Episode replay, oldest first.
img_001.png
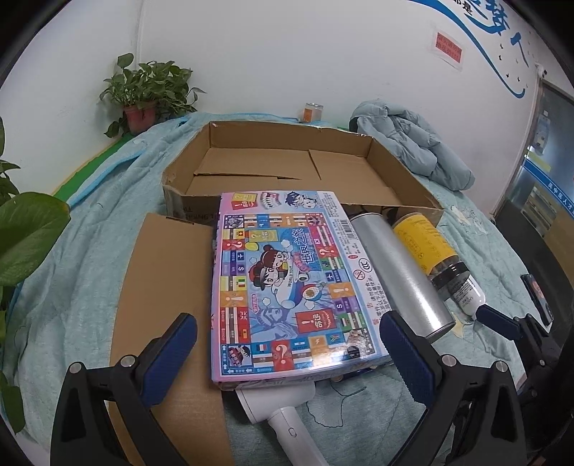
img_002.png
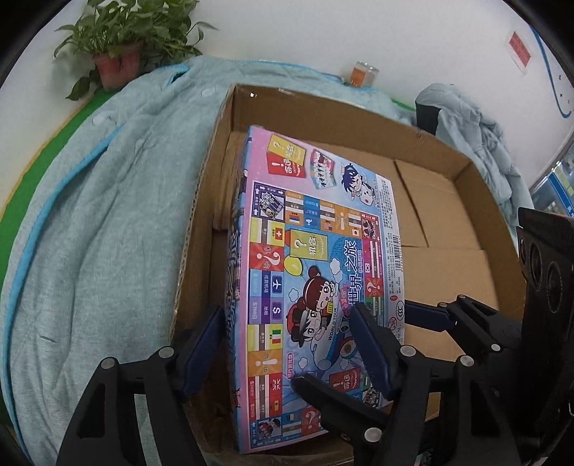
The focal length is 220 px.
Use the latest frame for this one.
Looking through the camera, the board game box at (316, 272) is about twelve centimetres away.
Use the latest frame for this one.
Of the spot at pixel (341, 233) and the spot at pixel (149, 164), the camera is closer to the spot at pixel (341, 233).
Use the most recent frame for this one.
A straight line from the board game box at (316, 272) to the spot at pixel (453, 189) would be forty-one centimetres long.
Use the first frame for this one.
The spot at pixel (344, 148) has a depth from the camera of fifty-three centimetres.
